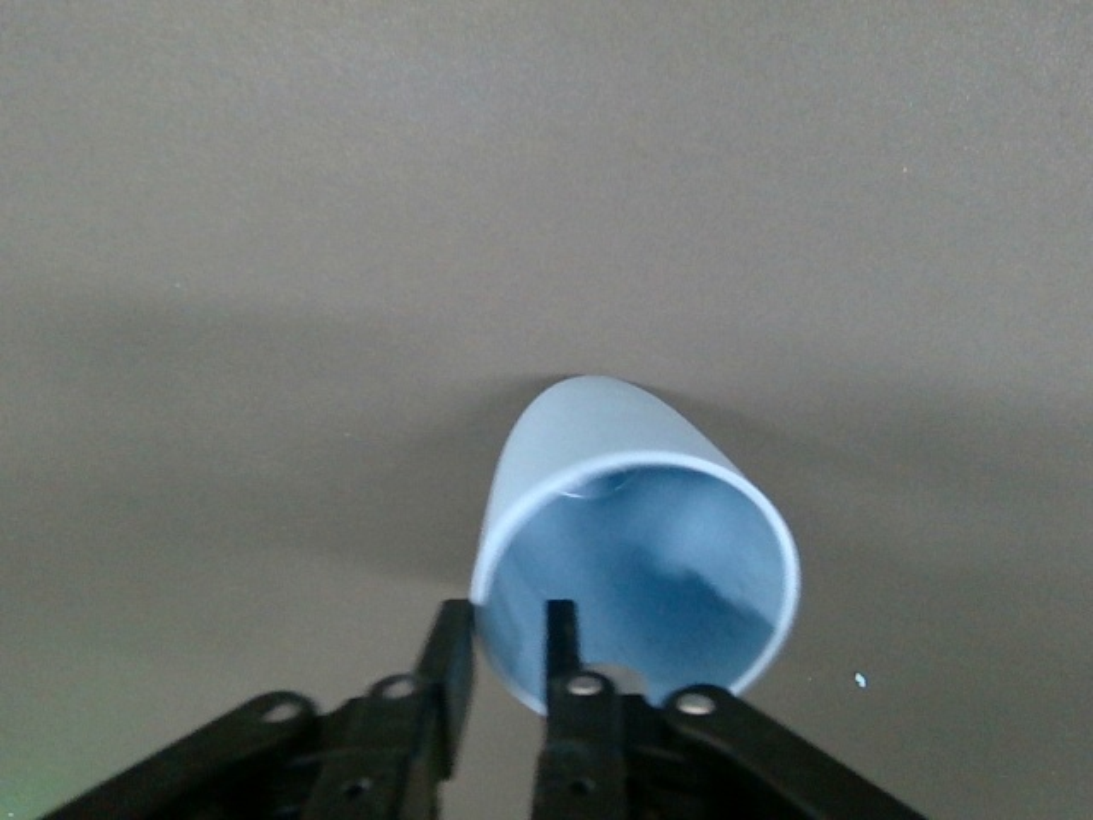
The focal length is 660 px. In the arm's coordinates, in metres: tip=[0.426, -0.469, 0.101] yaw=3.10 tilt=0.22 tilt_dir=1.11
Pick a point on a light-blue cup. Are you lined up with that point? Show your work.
Light-blue cup: at (634, 547)
Where the gripper would land: (514, 650)
Offset right in the picture ≈ 0.032 m
Offset up in the picture ≈ -0.003 m
Picture right, in the arm's axes = (cos(yaw), sin(yaw)) = (cos(3.10), sin(3.10)) = (-0.999, 0.042)
Picture up, in the arm's axes = (-sin(yaw), cos(yaw)) = (-0.042, -0.999)
Move = offset right × picture right + offset up × picture up = 0.032 × (-0.999, 0.042) + (-0.003) × (-0.042, -0.999) = (-0.032, 0.004) m
Target = tip + move = (0.426, -0.469) + (-0.032, 0.004) = (0.394, -0.465) m
Distance to move = √((-0.032)² + 0.004²) = 0.032 m
Lined up (within 0.02 m)? 0.032 ≥ 0.02, so no
